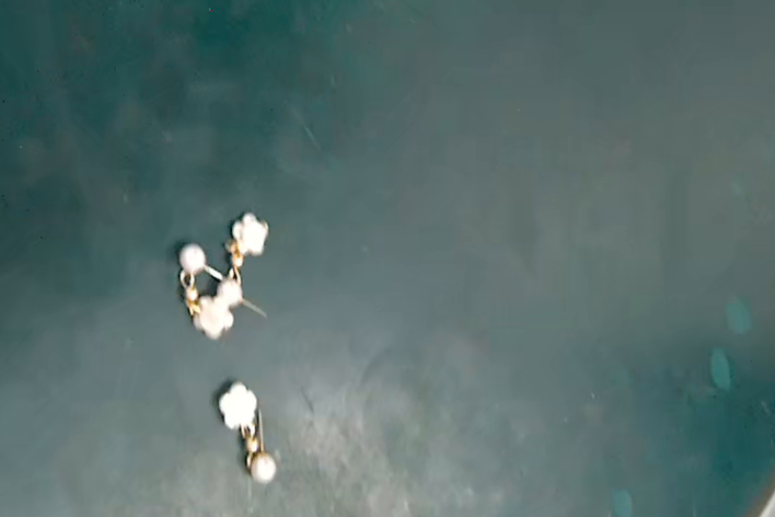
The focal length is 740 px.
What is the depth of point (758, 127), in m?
0.39
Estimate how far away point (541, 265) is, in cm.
29.9
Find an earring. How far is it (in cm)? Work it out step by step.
Position in the image: (238, 404)
Edges: (231, 385), (267, 483)
Size in the image = √((267 − 231)² + (483 − 385)²) = 104 px
Actual size ≈ 3.1 cm
Distance from the camera = focal length × actual size ÷ size in the image = 740 × 3.1 ÷ 104 = 22.1 cm
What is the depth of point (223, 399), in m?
0.23
